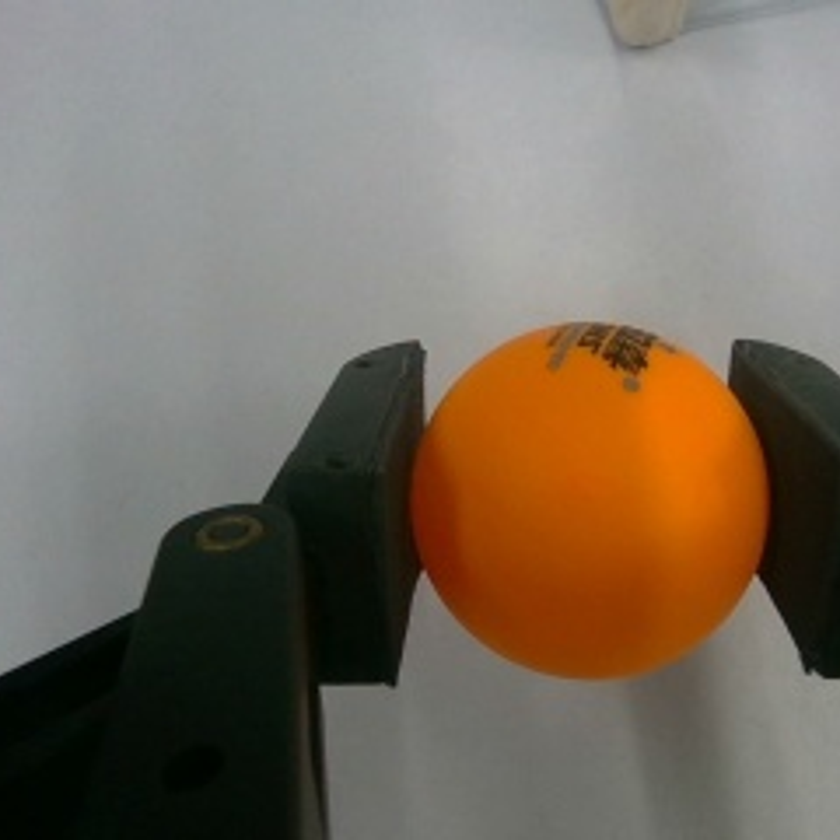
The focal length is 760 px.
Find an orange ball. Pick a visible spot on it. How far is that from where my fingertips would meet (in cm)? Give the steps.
Where the fingertips would meet: pixel (583, 464), depth ≈ 11.2 cm
Orange ball: pixel (593, 498), depth ≈ 8.2 cm
Forward = object depth - fingertip depth = 8.2 - 11.2 = -3.0 cm
Right of the fingertips ≈ -0.1 cm
Down from the fingertips ≈ 0.2 cm
Distance = sqrt(forward^2 + right^2 + down^2) = sqrt((-3.0)^2 + (-0.1)^2 + 0.2^2) = 3.0 cm
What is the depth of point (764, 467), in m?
0.093
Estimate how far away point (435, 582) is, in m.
0.092
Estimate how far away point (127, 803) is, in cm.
4.6
